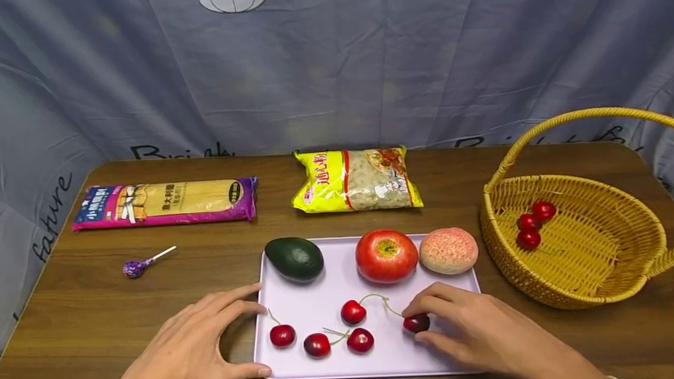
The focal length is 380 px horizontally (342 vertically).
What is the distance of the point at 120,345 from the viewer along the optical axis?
0.48 metres

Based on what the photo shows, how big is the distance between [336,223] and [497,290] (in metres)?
0.26

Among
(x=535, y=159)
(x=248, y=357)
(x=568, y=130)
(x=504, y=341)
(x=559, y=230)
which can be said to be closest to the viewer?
(x=504, y=341)

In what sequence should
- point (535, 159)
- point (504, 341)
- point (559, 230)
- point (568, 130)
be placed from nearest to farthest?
point (504, 341), point (559, 230), point (568, 130), point (535, 159)

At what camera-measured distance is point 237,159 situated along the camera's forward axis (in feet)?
2.32

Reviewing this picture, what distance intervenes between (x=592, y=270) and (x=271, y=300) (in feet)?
1.51

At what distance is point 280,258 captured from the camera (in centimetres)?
51.6

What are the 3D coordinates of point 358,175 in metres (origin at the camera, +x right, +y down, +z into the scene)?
(0.034, -0.025, 0.624)

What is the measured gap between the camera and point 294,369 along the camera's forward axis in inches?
17.80

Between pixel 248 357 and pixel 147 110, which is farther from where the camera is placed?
pixel 147 110

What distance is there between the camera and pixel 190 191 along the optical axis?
2.038 ft

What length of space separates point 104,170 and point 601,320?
84.5cm

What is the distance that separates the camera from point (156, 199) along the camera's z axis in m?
0.61

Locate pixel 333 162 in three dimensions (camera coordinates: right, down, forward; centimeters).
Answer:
(-0.6, -4.8, 62.9)

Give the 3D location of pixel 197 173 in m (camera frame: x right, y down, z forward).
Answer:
(-0.249, -0.032, 0.673)

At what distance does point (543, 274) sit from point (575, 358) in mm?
198

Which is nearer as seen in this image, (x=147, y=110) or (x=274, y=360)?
(x=274, y=360)

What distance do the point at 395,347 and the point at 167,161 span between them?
1.785 ft

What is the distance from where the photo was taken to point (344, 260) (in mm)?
557

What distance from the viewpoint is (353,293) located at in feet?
1.73

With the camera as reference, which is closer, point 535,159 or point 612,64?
point 612,64

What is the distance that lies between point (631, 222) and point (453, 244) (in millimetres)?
277

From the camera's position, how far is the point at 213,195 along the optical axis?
0.61 meters
